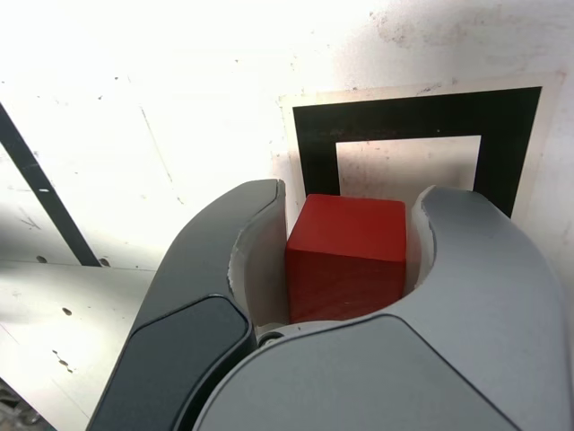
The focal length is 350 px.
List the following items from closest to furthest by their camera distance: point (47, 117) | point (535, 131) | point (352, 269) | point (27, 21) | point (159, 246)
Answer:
point (352, 269) → point (535, 131) → point (27, 21) → point (47, 117) → point (159, 246)

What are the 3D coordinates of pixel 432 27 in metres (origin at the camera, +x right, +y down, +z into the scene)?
(0.055, -0.070, 0.128)

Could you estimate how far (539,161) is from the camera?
146 millimetres

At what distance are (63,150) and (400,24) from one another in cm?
19.5

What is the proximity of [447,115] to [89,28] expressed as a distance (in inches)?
6.50

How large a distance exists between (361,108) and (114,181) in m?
0.153

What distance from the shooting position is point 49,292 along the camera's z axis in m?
0.310

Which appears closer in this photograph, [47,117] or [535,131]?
[535,131]

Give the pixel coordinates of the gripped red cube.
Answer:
[347,253]

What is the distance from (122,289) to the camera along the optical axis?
0.913ft

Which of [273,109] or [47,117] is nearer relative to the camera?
[273,109]

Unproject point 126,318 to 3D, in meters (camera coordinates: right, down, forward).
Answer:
(-0.137, 0.089, 0.303)

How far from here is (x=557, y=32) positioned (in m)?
0.121

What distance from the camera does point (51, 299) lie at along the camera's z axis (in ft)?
1.040

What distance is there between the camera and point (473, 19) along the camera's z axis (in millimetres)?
124

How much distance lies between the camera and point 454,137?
0.149 m

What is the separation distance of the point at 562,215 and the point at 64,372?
0.502 meters

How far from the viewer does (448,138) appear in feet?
0.492
